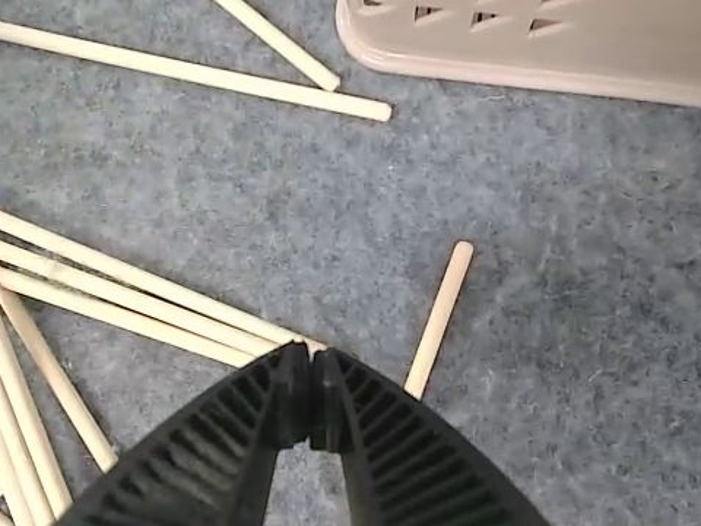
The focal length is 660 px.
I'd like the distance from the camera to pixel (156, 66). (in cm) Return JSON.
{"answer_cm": 21.5}

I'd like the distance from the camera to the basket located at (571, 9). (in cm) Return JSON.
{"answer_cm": 16.3}

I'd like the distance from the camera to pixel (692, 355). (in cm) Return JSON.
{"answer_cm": 19.3}

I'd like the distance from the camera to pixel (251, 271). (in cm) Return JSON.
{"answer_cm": 20.6}

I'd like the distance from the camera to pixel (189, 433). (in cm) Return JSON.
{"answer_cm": 10.3}

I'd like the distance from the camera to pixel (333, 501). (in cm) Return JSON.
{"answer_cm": 19.6}

